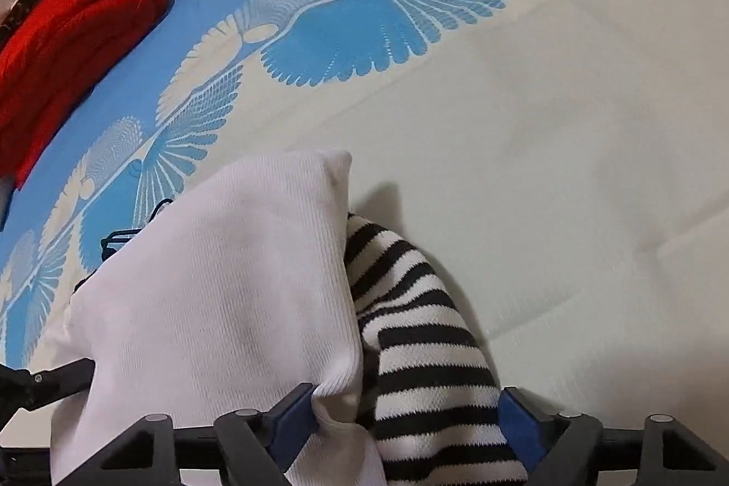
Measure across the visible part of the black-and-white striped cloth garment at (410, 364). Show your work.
True size ≈ 4.5 cm
Opposite edges: (364, 380), (476, 343)
Size in pixels = √((476 - 364)² + (380 - 343)²) = 118 px
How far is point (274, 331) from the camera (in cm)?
16.1
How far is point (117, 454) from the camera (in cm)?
6.9
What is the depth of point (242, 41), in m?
0.364
